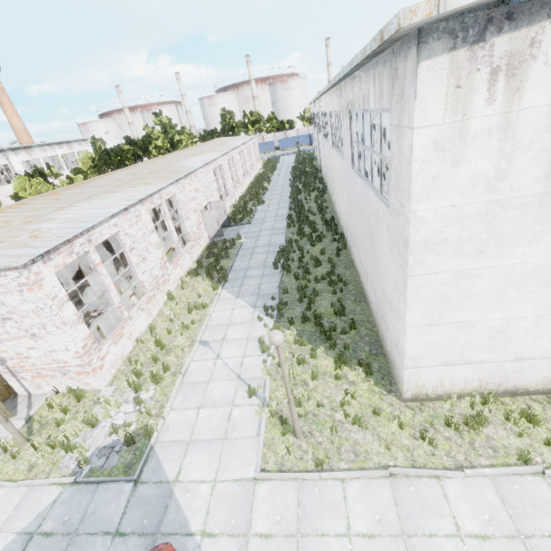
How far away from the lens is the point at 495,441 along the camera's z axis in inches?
259

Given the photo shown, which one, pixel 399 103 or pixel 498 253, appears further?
pixel 498 253

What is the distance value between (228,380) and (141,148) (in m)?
48.2

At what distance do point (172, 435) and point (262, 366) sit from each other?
10.7 ft

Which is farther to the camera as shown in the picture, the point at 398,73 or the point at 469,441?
the point at 469,441

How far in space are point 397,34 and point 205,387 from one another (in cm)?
977

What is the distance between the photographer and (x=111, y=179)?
18.6 meters

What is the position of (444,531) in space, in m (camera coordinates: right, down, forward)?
(3.15, 4.77, 5.44)

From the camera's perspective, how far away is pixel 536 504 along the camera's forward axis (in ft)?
18.1

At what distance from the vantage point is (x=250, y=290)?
14.4m

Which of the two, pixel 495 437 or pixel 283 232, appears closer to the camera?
pixel 495 437

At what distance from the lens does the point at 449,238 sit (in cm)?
547

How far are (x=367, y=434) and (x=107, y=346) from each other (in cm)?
921

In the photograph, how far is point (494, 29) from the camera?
3.95 metres

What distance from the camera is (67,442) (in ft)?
27.4

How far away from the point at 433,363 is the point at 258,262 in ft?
37.6

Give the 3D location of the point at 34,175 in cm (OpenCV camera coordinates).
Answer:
(-2253, -939, 2739)

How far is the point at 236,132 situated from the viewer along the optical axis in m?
76.9

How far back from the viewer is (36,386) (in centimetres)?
1050

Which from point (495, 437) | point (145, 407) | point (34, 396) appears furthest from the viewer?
point (34, 396)

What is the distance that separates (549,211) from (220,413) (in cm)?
899

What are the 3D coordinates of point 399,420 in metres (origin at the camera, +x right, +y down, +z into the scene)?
(3.09, 3.60, 7.22)

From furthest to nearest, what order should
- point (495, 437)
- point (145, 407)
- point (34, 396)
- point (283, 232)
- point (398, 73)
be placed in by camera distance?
point (283, 232), point (34, 396), point (145, 407), point (495, 437), point (398, 73)
